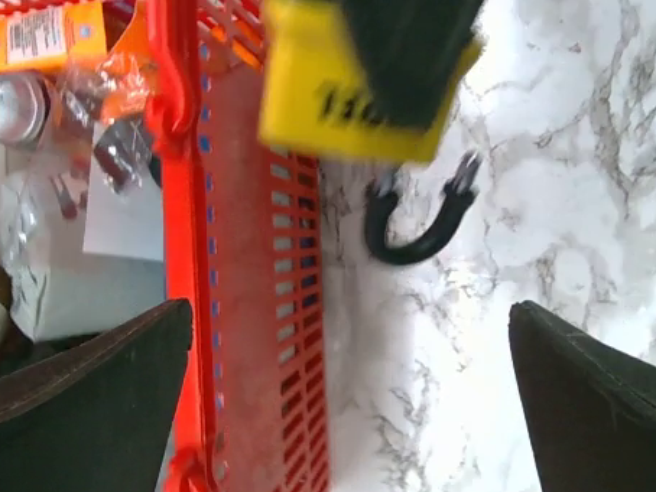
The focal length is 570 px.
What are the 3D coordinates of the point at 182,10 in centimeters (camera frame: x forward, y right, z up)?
(23.4, -5.9, 9.6)

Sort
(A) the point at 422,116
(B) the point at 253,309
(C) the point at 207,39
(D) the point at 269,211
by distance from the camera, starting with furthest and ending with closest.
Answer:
(D) the point at 269,211
(B) the point at 253,309
(C) the point at 207,39
(A) the point at 422,116

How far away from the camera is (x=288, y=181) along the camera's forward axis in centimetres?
39.2

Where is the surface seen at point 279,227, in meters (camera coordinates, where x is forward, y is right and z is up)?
(0.372, -0.031, 0.012)

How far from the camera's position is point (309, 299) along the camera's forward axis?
43.6 cm

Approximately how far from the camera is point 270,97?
0.130m

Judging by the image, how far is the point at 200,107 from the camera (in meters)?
0.249

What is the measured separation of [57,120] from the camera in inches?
14.21

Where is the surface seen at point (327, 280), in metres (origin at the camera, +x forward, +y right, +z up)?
(0.466, 0.000, -0.028)

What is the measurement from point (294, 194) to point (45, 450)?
31.9 cm

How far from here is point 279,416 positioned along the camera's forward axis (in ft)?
1.171

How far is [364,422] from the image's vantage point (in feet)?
1.504

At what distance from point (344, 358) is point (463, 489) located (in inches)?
5.40

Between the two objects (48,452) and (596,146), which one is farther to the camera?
(596,146)

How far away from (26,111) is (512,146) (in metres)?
0.337

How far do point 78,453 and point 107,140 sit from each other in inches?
11.78

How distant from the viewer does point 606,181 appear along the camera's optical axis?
1.268 ft

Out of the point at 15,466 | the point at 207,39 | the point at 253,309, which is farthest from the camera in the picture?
the point at 253,309

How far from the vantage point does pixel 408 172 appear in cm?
43.9

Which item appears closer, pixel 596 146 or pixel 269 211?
pixel 269 211

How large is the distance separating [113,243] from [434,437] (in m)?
0.276

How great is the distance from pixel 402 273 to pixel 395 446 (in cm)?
13.9
